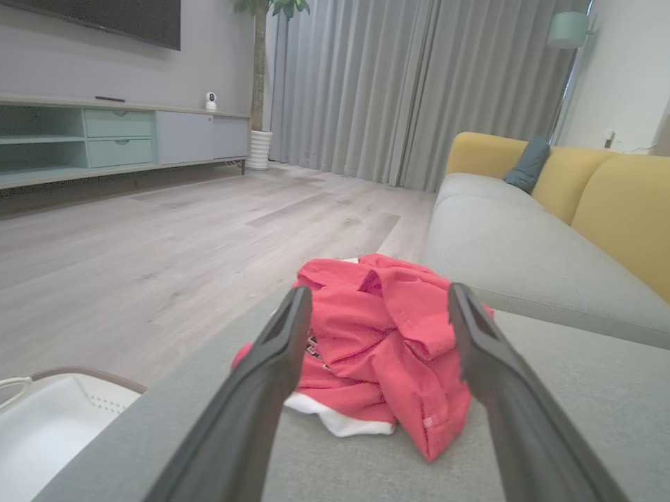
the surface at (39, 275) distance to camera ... 1.19 metres
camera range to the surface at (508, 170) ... 2.52 metres
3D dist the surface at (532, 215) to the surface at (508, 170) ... 1.44 metres
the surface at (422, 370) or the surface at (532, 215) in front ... the surface at (422, 370)
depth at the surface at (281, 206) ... 2.35 metres
